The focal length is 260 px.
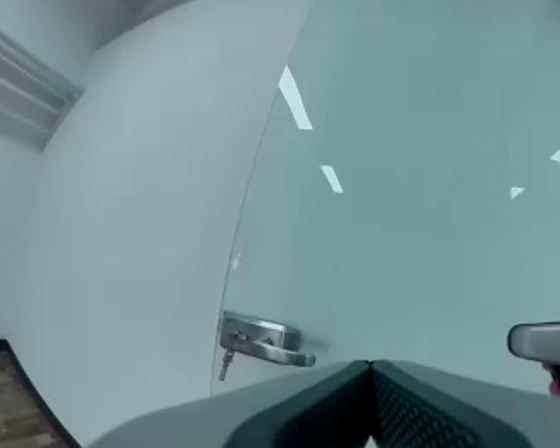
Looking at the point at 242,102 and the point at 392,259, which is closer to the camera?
the point at 392,259

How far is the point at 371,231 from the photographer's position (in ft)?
1.540

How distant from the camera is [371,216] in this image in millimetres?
475

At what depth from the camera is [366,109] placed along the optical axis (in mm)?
530

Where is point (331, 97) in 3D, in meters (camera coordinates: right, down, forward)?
(0.109, -0.299, 0.567)

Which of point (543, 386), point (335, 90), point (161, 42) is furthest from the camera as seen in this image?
point (161, 42)

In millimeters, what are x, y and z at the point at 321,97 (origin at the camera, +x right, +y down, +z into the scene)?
(86, -301, 577)

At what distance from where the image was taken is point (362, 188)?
1.619ft

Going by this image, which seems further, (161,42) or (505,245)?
(161,42)

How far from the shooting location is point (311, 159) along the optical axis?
549 mm

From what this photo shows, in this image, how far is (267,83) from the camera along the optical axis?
642 millimetres

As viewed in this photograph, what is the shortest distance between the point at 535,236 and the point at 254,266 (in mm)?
581

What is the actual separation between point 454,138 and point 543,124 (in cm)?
24.2

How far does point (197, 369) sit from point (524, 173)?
2.737 feet

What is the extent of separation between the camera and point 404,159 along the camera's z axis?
1.561 feet

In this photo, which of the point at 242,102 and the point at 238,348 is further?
the point at 242,102

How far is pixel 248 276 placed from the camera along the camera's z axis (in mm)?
545

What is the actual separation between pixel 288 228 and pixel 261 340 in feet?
0.737

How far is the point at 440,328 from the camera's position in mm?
389

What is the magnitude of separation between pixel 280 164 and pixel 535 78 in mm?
683

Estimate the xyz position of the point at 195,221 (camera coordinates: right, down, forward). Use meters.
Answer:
(-0.197, -0.006, 0.623)

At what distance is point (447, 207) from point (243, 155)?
1.510 feet

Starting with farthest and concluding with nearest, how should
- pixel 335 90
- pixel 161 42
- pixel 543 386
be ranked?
pixel 161 42 > pixel 335 90 > pixel 543 386
